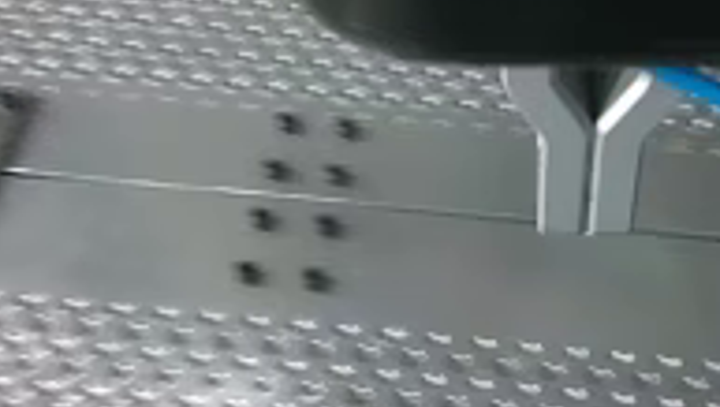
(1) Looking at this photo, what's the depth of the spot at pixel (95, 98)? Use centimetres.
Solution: 59.6 centimetres
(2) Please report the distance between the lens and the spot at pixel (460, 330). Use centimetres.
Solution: 49.7 centimetres
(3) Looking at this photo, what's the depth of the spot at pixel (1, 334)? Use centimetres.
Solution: 51.5 centimetres
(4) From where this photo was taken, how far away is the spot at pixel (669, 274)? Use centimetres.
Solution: 50.7 centimetres
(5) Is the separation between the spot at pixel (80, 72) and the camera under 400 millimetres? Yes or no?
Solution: no
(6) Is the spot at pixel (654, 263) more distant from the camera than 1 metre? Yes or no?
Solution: no
